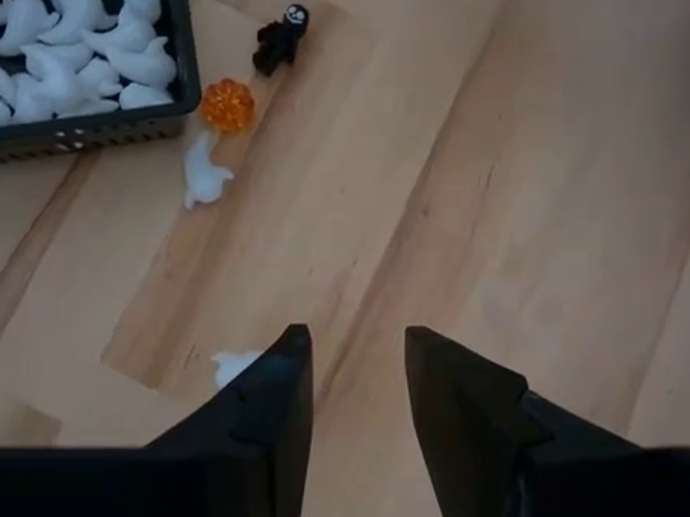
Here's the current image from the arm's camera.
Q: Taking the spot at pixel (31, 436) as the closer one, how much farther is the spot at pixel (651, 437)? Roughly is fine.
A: Approx. 4 cm.
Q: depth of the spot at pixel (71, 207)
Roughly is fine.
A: Approx. 21 cm.
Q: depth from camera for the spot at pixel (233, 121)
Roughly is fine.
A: Approx. 22 cm.
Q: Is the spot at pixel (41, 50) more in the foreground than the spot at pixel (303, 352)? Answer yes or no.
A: No.
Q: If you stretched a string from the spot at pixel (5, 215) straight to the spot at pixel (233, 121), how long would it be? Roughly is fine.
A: Approx. 11 cm.
